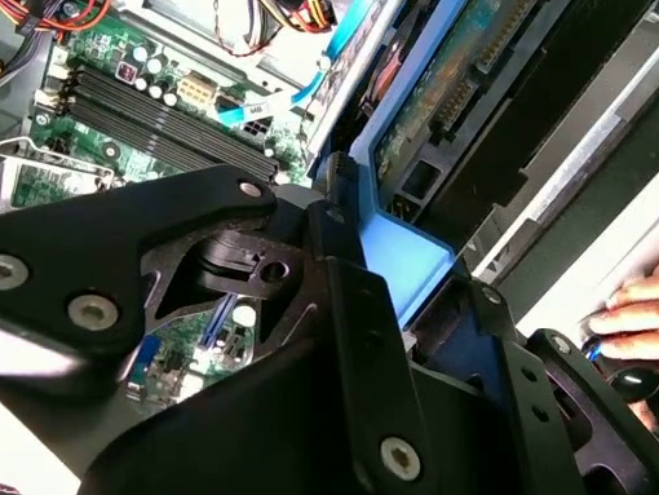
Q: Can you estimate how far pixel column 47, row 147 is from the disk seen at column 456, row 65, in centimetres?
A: About 29.2 cm
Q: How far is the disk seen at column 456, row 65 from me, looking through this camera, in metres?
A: About 0.125 m
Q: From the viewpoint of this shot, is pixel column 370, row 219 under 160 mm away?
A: Yes
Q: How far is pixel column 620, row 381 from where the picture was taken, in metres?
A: About 0.395 m
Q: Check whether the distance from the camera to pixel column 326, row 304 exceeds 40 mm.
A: Yes
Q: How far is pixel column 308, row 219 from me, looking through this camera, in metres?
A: About 0.115 m
